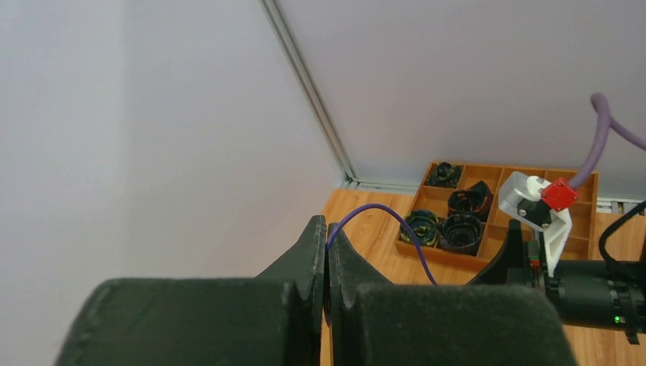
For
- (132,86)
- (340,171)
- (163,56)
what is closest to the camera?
(132,86)

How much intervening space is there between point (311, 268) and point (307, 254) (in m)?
0.011

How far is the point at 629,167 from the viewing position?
64.3 centimetres

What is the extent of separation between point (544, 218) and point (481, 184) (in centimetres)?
48.6

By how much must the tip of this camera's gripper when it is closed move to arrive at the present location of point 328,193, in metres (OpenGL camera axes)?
(0.000, -0.002, -0.824)

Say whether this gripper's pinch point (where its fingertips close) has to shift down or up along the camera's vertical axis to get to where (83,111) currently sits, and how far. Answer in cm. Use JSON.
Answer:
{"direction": "up", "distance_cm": 12.4}

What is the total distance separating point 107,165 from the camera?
1.616 feet

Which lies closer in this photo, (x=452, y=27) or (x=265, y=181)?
(x=452, y=27)

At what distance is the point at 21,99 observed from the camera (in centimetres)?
40.8

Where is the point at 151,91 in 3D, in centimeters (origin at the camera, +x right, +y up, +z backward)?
(-29.1, 15.5, -53.6)

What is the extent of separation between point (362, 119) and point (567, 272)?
650 millimetres

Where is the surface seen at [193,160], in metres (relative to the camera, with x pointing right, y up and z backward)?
(-0.253, 0.048, -0.611)

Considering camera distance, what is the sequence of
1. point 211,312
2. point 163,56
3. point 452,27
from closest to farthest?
point 211,312 < point 163,56 < point 452,27

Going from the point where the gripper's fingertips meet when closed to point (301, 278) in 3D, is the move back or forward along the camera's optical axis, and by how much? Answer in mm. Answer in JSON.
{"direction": "back", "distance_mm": 67}

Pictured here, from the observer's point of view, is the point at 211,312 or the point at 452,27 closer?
the point at 211,312

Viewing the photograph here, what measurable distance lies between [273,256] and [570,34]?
73.0 cm

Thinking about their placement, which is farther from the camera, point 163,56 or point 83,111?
point 163,56

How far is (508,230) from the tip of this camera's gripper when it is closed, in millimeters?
246

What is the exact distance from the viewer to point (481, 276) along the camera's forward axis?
0.349m

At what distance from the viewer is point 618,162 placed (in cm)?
64.6

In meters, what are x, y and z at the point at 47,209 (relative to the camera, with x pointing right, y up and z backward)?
(-0.379, -0.031, -0.438)

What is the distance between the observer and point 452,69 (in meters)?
0.659

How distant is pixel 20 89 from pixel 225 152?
0.321m

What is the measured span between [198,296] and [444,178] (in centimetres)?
80.1

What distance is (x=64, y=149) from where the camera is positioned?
0.447m

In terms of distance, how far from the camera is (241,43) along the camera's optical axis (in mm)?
673

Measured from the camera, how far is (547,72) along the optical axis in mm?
586
